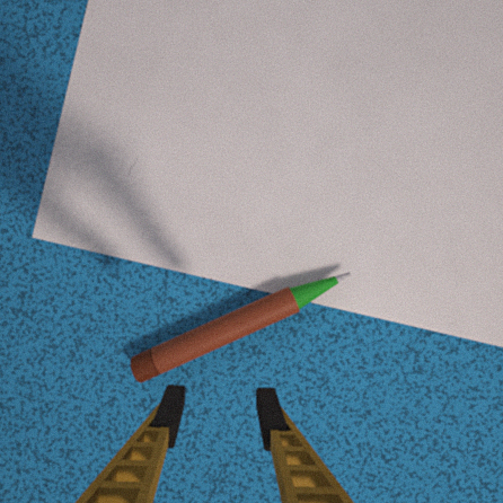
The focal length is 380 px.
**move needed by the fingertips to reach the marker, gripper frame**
4 millimeters right, 11 millimeters up, 65 millimeters forward

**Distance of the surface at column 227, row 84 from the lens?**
231 millimeters

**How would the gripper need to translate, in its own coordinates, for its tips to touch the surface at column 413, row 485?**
117 millimeters right, 90 millimeters down, 82 millimeters forward

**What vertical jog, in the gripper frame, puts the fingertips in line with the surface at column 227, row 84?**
156 millimeters up

